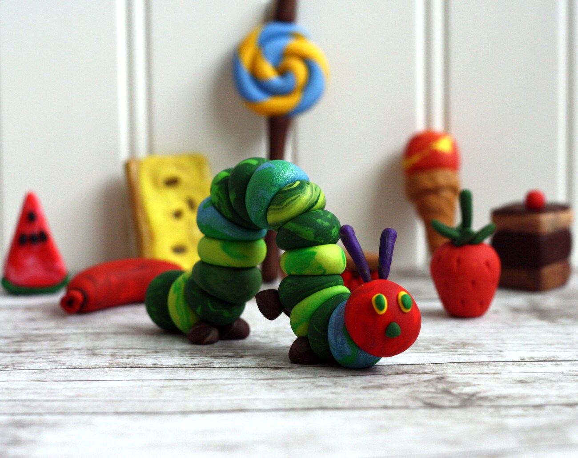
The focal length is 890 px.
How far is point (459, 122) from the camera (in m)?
0.29
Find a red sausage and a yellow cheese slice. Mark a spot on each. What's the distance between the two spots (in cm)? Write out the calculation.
Red sausage: at (112, 284), depth ~ 23.2 cm
Yellow cheese slice: at (169, 205), depth ~ 27.3 cm
Difference in the image plane ~ 2.4 cm
Depth difference = 27.3 - 23.2 = 4.1 cm
Straight-line distance = sqrt(difference in the image plane**2 + depth difference**2) = sqrt(2.4**2 + 4.1**2) = 4.8 cm
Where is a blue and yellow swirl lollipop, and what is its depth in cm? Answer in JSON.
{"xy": [279, 69], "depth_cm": 27.0}
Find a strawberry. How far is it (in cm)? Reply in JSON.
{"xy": [465, 265], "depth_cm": 21.4}
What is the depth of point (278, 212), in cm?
18.2
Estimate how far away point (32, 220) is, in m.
0.25
